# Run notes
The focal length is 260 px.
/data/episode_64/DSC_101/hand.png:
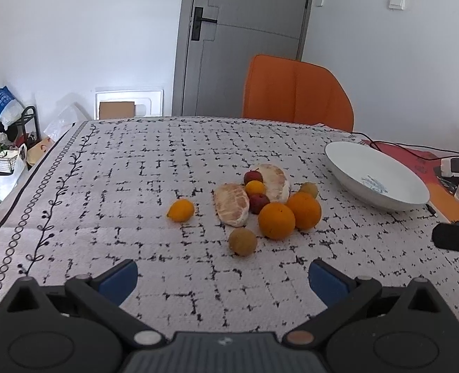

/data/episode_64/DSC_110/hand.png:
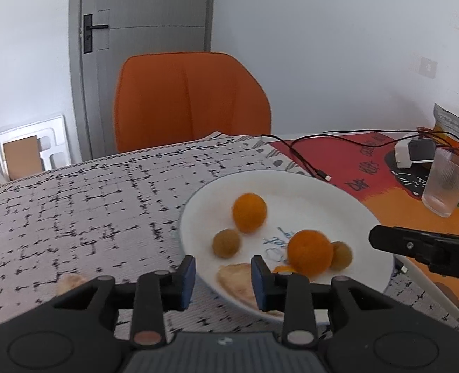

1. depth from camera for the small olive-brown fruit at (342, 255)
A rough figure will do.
about 222 millimetres
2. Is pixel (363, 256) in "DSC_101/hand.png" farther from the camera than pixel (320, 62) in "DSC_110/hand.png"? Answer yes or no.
no
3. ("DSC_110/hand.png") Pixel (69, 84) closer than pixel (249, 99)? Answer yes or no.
no
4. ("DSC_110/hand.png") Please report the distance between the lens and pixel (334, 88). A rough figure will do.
about 872 millimetres
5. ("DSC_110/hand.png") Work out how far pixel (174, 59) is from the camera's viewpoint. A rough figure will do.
about 682 millimetres
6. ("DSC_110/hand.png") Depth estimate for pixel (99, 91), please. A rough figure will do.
about 1348 millimetres
